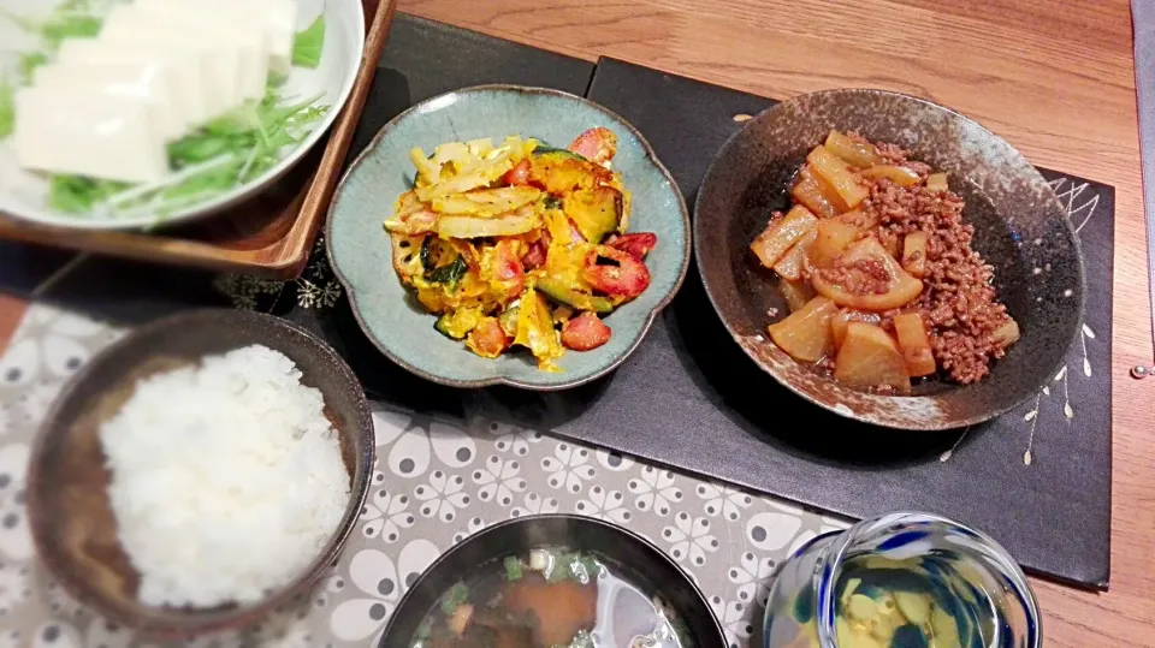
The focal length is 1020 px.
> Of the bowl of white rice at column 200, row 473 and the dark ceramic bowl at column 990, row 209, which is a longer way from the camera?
the dark ceramic bowl
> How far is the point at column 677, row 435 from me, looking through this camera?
about 20.4 inches
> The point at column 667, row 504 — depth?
about 19.9 inches
